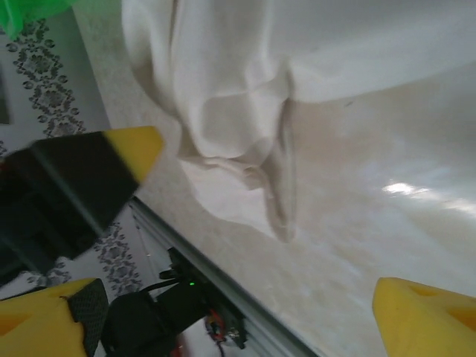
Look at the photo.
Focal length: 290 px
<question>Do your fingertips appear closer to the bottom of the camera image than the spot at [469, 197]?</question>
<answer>Yes.</answer>
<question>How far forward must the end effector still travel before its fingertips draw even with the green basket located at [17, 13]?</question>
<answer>Roughly 10.9 in ahead of the tips.</answer>
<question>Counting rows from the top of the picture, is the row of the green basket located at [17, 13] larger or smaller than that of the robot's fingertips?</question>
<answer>The row number is smaller for the green basket located at [17, 13].</answer>
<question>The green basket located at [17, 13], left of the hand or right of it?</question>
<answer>That's left.</answer>
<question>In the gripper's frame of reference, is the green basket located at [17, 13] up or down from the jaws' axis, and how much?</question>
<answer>It's 3.9 in up in the gripper's frame.</answer>
